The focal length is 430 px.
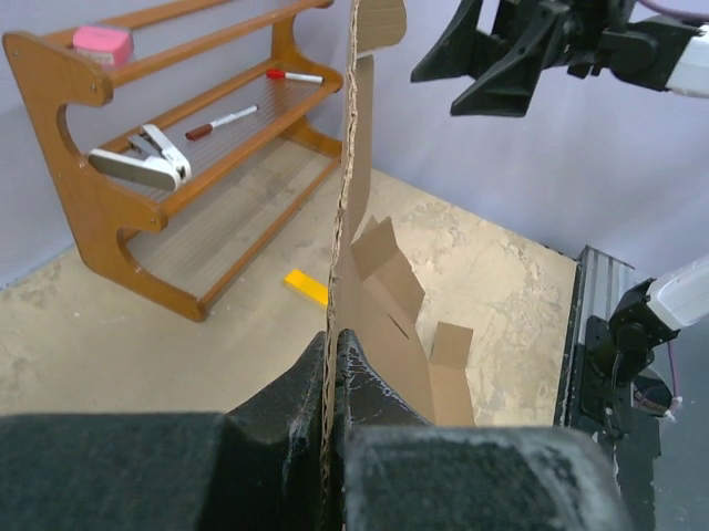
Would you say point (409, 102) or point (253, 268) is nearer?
point (253, 268)

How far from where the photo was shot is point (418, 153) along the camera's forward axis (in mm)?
894

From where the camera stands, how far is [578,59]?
0.427 meters

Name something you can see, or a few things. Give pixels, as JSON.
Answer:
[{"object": "panel", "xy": [352, 166]}]

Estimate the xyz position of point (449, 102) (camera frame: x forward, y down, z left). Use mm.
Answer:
(805, -313, -167)

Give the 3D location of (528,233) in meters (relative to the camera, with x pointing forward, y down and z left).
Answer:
(0.897, -0.073, -0.352)

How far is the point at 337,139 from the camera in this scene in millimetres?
884

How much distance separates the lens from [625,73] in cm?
40.6

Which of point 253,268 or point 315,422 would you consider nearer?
point 315,422

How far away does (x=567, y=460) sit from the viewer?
31 millimetres

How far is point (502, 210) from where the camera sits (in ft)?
2.922

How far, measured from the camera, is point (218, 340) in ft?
1.831

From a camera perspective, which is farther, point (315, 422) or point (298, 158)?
point (298, 158)

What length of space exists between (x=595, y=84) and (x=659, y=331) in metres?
0.407

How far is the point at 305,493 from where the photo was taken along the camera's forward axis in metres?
0.058

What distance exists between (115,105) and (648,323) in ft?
2.419

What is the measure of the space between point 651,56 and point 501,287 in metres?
0.423

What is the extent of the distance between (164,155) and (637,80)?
50.6 cm
